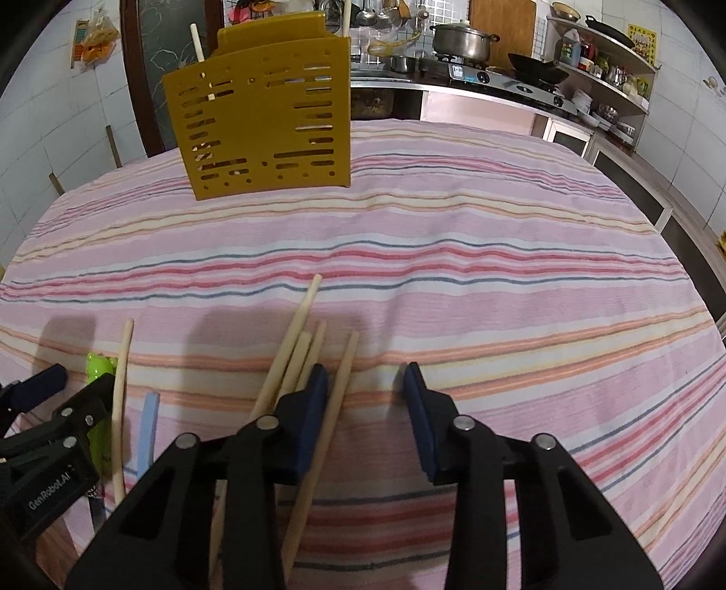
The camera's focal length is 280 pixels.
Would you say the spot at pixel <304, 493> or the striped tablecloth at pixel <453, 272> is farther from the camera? The striped tablecloth at pixel <453, 272>
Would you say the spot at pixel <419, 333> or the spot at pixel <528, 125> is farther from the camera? The spot at pixel <528, 125>
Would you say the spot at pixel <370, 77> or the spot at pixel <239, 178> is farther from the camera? The spot at pixel <370, 77>
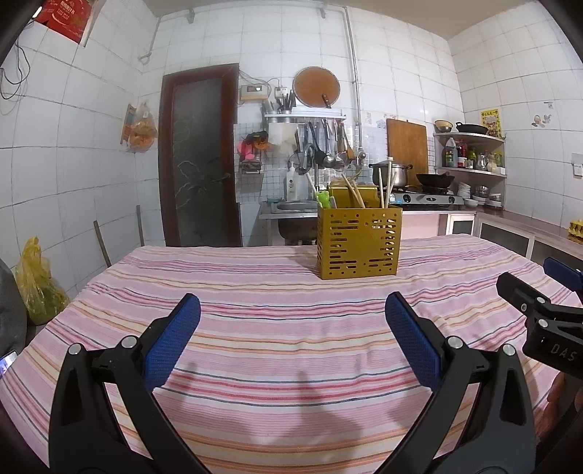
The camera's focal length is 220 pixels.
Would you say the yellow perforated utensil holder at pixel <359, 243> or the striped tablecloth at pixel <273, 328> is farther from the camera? The yellow perforated utensil holder
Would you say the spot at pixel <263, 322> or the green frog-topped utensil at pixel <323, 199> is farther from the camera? The green frog-topped utensil at pixel <323, 199>
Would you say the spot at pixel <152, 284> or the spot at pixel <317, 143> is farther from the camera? The spot at pixel <317, 143>
